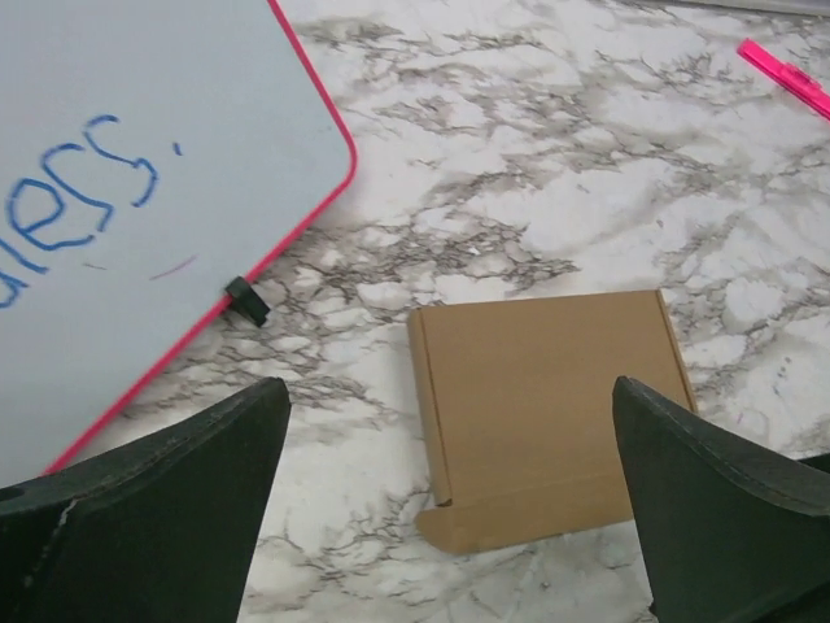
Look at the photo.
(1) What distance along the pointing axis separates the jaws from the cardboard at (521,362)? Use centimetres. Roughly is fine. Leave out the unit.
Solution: 15
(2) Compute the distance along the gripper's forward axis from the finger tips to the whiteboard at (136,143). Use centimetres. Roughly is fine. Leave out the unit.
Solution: 18
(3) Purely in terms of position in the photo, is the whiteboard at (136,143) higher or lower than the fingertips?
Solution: higher
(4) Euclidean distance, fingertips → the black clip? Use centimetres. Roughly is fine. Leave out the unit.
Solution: 25
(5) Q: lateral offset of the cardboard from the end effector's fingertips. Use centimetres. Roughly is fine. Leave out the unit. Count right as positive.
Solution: 4
